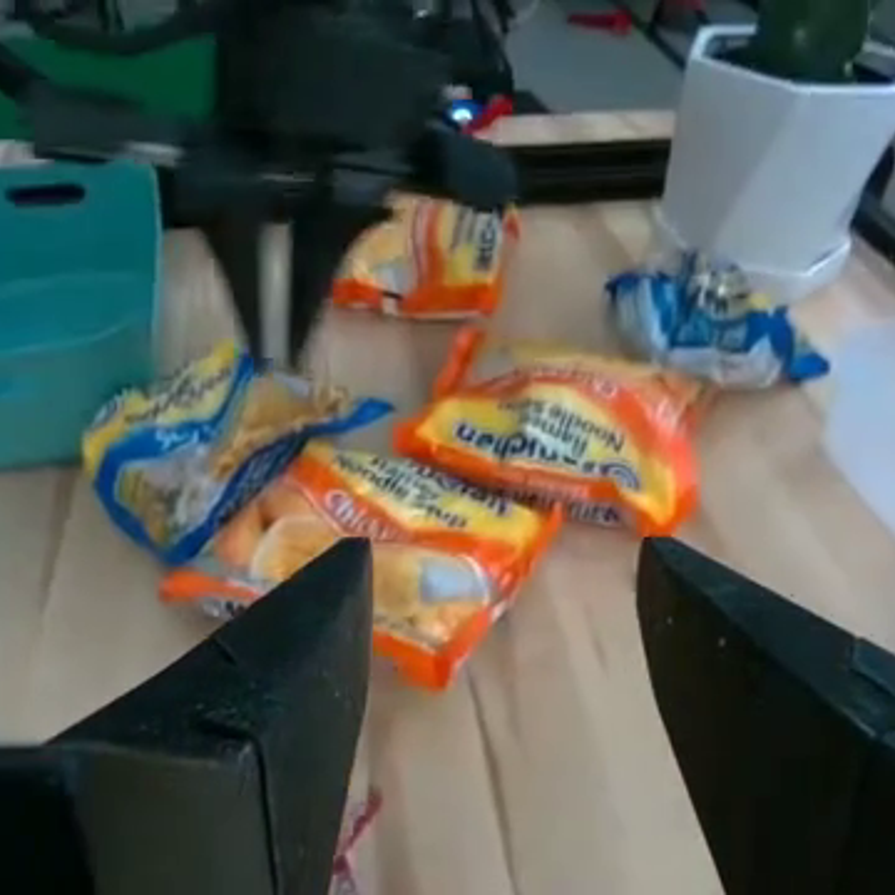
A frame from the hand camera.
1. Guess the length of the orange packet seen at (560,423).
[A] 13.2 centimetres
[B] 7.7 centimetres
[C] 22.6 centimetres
A
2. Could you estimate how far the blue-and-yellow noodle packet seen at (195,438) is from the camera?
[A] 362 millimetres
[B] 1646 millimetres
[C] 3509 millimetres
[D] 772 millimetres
A
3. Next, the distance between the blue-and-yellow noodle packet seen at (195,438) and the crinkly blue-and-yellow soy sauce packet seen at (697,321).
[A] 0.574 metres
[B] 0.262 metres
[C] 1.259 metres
B
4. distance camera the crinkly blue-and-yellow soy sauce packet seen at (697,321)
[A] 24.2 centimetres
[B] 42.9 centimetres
B
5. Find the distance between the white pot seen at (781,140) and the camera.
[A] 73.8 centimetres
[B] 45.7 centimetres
B
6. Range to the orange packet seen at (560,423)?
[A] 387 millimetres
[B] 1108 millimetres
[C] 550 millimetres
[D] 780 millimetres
A
